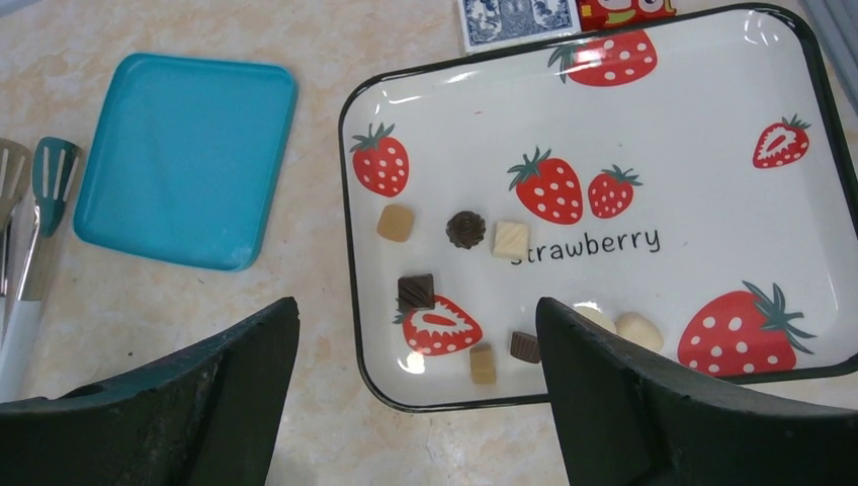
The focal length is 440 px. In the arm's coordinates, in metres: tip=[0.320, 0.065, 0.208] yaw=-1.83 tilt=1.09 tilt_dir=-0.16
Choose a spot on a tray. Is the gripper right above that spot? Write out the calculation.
Tray: at (689, 101)
Spot straight below the gripper: (469, 324)
Error right in the image ≈ 0.171 m
Error up in the image ≈ 0.164 m
Image right, in the arm's axes = (cos(yaw), sin(yaw)) = (cos(-1.83), sin(-1.83)) = (-0.256, -0.967)
Image up, in the arm's axes = (-sin(yaw), cos(yaw)) = (0.967, -0.256)
Move = error right * image right + error up * image up = 0.171 * (-0.256, -0.967) + 0.164 * (0.967, -0.256) = (0.115, -0.207) m
Target = tip + move = (0.320, 0.065) + (0.115, -0.207) = (0.435, -0.142) m
Distance to move = sqrt(0.115^2 + (-0.207)^2) = 0.237 m
Lined up (within 0.02 m)? 0.237 >= 0.02, so no
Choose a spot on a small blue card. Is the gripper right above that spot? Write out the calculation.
Small blue card: at (502, 22)
Spot straight below the gripper: (469, 324)
Error right in the image ≈ 0.034 m
Error up in the image ≈ 0.236 m
Image right, in the arm's axes = (cos(yaw), sin(yaw)) = (cos(-1.83), sin(-1.83)) = (-0.256, -0.967)
Image up, in the arm's axes = (-sin(yaw), cos(yaw)) = (0.967, -0.256)
Move = error right * image right + error up * image up = 0.034 * (-0.256, -0.967) + 0.236 * (0.967, -0.256) = (0.220, -0.093) m
Target = tip + move = (0.320, 0.065) + (0.220, -0.093) = (0.540, -0.028) m
Distance to move = sqrt(0.220^2 + (-0.093)^2) = 0.239 m
Lined up (within 0.02 m)? 0.239 >= 0.02, so no
